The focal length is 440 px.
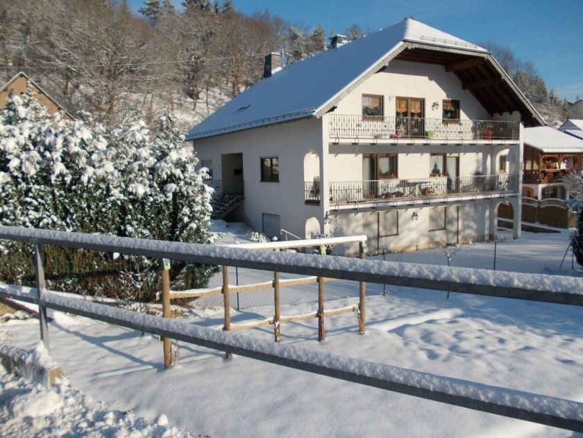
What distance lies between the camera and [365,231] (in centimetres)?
2108

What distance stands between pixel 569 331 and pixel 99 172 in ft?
29.7

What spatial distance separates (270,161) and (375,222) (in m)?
5.99

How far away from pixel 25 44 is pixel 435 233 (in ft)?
124

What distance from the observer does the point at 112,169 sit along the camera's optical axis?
8062mm

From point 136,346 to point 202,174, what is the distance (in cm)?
577

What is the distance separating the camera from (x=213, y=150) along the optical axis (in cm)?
2689

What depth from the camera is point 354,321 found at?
691 cm

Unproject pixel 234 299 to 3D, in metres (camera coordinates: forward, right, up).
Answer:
(10.84, -1.39, -1.97)

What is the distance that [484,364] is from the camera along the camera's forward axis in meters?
3.91

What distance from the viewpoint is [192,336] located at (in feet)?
6.35

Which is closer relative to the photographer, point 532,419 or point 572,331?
point 532,419

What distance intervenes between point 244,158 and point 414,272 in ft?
75.1

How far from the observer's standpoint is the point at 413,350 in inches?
169

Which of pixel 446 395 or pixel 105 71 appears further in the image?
pixel 105 71

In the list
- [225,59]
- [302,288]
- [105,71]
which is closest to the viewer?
[302,288]

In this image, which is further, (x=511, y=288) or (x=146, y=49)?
(x=146, y=49)

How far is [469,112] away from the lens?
2419 cm

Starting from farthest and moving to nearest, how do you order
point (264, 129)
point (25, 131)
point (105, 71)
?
1. point (105, 71)
2. point (264, 129)
3. point (25, 131)

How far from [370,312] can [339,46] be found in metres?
19.2

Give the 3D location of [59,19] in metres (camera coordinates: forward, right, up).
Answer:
(36.59, -19.26, 16.50)

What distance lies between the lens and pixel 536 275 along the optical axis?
124 cm

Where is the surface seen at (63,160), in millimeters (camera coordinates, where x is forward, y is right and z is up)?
(7969, -4120, 1047)
